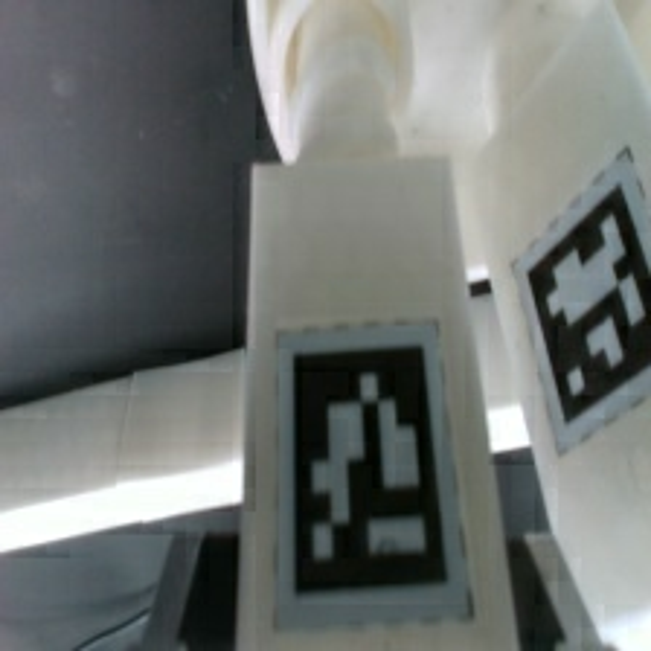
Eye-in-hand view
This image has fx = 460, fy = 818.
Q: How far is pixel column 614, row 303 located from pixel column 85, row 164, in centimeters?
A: 15.2 centimeters
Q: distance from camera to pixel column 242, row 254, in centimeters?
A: 17.6 centimeters
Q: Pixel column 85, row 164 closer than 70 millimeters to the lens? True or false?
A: false
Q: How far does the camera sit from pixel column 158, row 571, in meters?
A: 0.316 meters
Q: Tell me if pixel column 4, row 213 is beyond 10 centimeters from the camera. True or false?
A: true
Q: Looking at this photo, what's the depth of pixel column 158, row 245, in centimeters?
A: 17.1 centimeters
